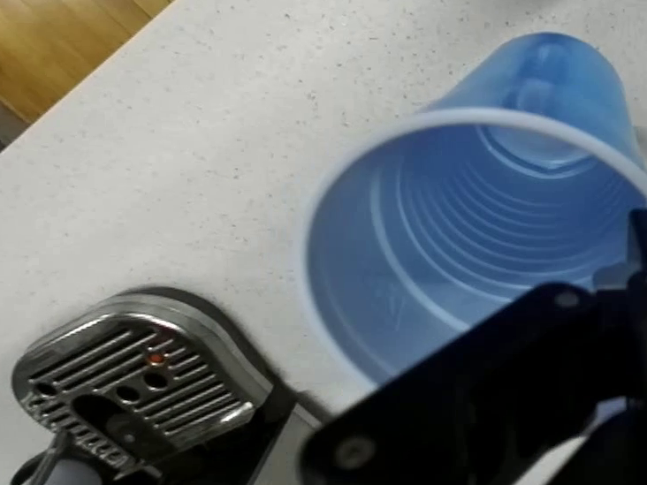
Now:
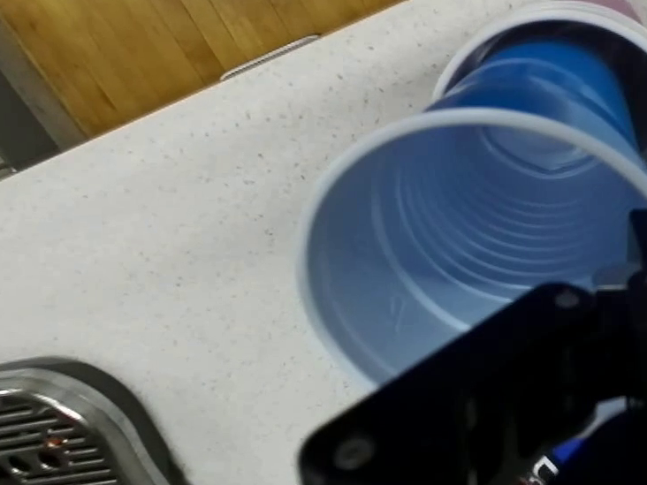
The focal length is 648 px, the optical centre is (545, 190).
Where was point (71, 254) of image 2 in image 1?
[128, 173]
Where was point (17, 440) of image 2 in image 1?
[121, 368]
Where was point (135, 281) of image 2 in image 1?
[195, 184]
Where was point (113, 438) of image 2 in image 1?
[211, 342]
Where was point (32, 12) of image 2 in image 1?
out of view
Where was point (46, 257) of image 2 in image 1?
[105, 182]
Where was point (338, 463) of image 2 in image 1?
on the gripper
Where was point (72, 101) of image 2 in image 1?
hidden
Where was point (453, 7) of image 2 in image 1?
out of view
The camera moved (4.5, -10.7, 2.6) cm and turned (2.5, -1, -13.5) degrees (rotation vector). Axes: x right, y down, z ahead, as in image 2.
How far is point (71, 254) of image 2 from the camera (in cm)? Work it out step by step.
Match in image 1: (128, 173)
Lens distortion: small
Corrected for the turn = (128, 173) rotated by (-2.5, 1, 13.5) degrees = (157, 107)
Shift in y = 107 - 254 = -147 px
Pixels from centre = 107 - 190 = -83 px
Depth = (focal length * move down - pixels from centre * move ahead) / shift = (648 * (-10.7) - (-83) * 2.6) / (-147) = (-6933.6 - (-215.8)) / (-147) = -6717.8 / (-147) = 45.7 cm
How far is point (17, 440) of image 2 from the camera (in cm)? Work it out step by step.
Match in image 1: (121, 368)
Lens distortion: small
Corrected for the turn = (121, 368) rotated by (-2.5, 1, 13.5) degrees = (100, 293)
Shift in y = 293 - 440 = -147 px
Pixels from centre = 293 - 190 = 103 px
Depth = (focal length * move down - pixels from centre * move ahead) / shift = (648 * (-10.7) - 103 * 2.6) / (-147) = (-6933.6 - 267.8) / (-147) = -7201.4 / (-147) = 49.0 cm
